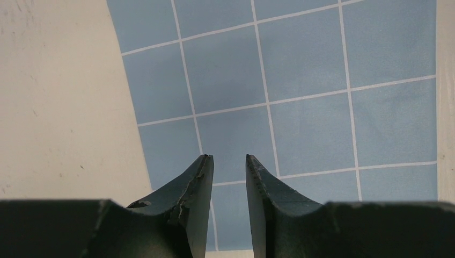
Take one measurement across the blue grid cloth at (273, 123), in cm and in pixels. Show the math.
True span ≈ 32.3 cm
Endpoints: (138, 125), (435, 122)
Span in pixels = √((435 − 138)² + (125 − 122)²) = 297 px
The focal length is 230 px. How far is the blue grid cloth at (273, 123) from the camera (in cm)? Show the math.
Distance from the camera = focal length × true span ÷ span in pixels = 230 × 32.3 ÷ 297 = 25.0 cm
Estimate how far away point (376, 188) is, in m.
0.24
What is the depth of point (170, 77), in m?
0.26
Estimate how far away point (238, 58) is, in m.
0.24
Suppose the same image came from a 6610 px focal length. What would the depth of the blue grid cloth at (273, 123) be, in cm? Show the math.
Distance from the camera = focal length × true span ÷ span in pixels = 6610 × 32.3 ÷ 297 = 718.9 cm
